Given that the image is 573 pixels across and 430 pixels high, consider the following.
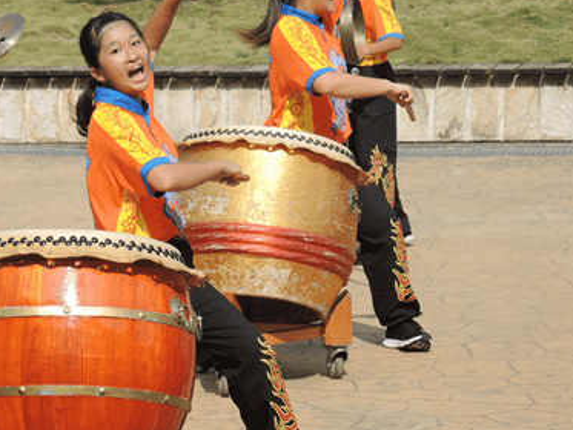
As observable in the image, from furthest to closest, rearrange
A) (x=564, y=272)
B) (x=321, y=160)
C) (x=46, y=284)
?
1. (x=564, y=272)
2. (x=321, y=160)
3. (x=46, y=284)

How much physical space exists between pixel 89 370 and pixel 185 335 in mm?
463

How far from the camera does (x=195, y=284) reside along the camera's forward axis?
6.43 m

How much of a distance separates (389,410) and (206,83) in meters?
14.4

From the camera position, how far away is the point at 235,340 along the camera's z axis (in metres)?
6.84

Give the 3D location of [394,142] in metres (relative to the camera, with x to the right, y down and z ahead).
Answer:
(0.61, -0.41, 12.82)

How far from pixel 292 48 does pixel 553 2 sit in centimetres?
2092

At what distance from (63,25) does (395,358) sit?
19.9m

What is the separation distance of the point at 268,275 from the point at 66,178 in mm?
10841

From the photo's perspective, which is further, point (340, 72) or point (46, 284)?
point (340, 72)

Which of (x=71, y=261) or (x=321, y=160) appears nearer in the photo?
(x=71, y=261)

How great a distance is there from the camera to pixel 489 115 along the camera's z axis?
22.5m

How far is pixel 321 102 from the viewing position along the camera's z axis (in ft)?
31.5

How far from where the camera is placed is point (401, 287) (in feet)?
34.0

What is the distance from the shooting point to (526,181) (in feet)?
60.8

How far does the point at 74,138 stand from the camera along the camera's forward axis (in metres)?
23.5

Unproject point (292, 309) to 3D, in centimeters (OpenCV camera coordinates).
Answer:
(3, 41, 986)

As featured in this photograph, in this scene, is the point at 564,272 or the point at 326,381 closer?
the point at 326,381

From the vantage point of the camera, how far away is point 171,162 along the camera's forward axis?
21.5 feet

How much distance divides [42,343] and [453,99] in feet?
55.9

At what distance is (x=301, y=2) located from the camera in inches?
371

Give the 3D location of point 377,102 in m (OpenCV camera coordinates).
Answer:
(0.50, -0.62, 12.35)

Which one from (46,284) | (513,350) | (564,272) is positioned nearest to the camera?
(46,284)
